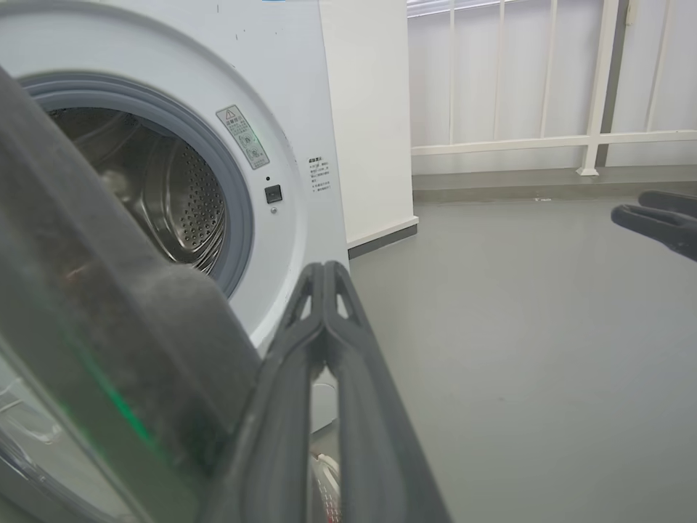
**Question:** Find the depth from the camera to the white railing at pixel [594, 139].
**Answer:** The estimated depth of the white railing at pixel [594, 139] from the camera is 157 cm.

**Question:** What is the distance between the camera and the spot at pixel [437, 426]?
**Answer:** Measured from the camera, the spot at pixel [437, 426] is 68 cm away.

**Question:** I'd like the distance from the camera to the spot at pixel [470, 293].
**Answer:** The distance between the lens and the spot at pixel [470, 293] is 105 cm.

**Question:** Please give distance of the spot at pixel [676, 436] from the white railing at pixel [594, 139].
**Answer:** As the crow flies, the spot at pixel [676, 436] to the white railing at pixel [594, 139] is 137 cm.

